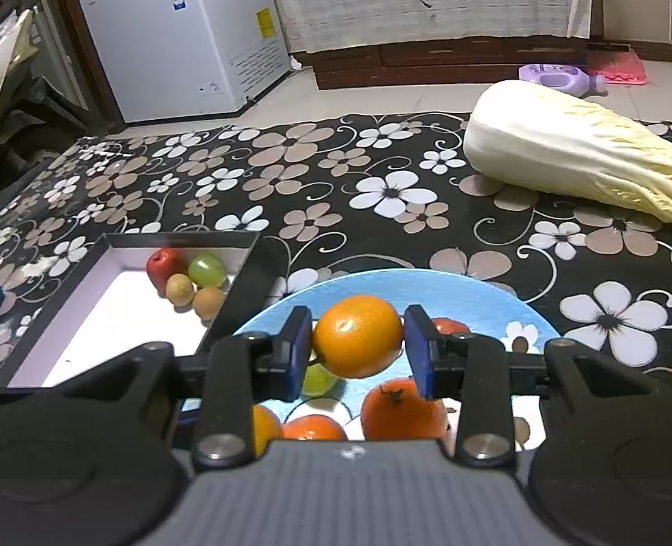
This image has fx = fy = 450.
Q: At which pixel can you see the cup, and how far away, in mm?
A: No cup in view.
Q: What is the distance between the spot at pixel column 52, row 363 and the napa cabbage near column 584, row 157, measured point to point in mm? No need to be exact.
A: 453
